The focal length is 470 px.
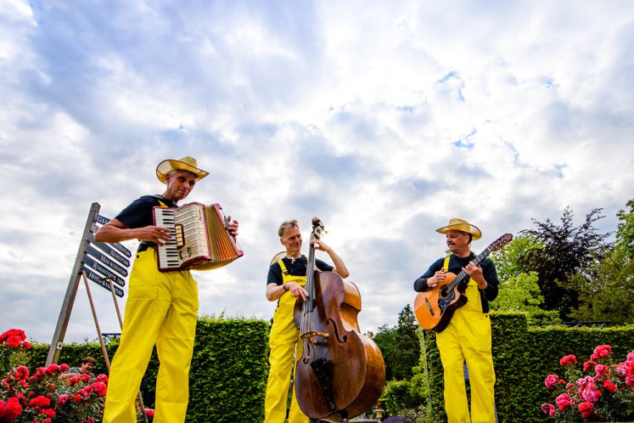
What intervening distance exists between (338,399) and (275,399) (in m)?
0.63

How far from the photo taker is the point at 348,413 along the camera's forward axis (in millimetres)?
3790

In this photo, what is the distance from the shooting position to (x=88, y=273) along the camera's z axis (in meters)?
5.83

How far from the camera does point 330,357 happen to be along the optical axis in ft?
12.8

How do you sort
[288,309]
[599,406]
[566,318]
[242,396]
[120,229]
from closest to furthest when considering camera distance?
1. [120,229]
2. [288,309]
3. [599,406]
4. [242,396]
5. [566,318]

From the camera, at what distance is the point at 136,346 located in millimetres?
3359

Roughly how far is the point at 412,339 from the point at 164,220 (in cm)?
2271

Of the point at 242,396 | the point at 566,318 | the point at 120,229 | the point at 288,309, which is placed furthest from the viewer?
the point at 566,318

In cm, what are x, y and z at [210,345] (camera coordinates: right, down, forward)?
(-163, 210, 727)

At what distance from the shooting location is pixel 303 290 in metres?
4.27

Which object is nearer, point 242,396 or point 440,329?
point 440,329

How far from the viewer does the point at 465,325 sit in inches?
163

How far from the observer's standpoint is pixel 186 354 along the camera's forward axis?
3.60m

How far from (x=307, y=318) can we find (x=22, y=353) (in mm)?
3539

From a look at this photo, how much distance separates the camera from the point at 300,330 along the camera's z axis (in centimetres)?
412

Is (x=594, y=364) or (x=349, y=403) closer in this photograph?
(x=349, y=403)

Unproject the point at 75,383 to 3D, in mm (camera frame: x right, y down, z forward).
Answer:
(-2998, 2162, 5888)

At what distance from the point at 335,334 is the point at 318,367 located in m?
0.31

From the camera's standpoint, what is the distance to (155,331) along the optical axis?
343 cm

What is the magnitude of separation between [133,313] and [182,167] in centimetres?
125

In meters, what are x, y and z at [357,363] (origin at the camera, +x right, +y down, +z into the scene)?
(0.34, 1.25, 3.78)

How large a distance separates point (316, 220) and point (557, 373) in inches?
230
